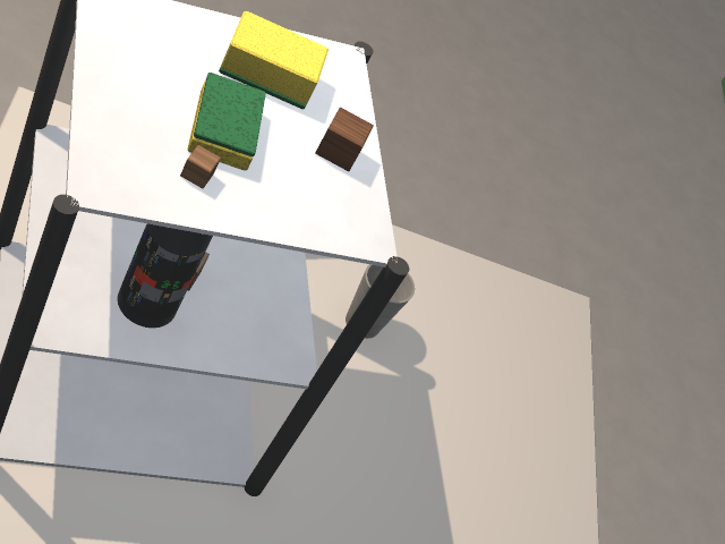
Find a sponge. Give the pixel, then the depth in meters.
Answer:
(228, 120), 1.142 meters

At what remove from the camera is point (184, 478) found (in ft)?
4.600

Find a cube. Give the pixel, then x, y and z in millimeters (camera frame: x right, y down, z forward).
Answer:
(199, 167), at (-142, -91, 1096)

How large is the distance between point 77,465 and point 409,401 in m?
0.446

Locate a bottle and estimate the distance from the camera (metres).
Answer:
[160, 274], 1.193 metres

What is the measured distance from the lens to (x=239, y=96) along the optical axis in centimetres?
116.9

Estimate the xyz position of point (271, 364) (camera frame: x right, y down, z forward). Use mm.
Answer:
(-93, 94, 1285)

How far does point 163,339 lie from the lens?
1251 millimetres

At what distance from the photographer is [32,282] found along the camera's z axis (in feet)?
3.612

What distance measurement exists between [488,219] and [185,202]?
76.05 inches

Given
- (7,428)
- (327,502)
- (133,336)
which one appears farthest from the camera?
(327,502)

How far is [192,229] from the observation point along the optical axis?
108.0 cm

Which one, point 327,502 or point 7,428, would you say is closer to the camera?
point 7,428

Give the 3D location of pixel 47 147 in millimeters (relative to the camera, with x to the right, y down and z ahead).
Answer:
(-338, -133, 1350)

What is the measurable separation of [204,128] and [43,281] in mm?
195

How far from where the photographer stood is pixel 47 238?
1058mm

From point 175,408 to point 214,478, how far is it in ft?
0.322

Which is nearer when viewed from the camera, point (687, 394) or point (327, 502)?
point (327, 502)

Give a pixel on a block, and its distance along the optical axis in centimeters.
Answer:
(344,139), 117.7 centimeters

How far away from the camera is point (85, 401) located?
141.3 cm

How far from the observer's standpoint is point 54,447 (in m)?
1.362
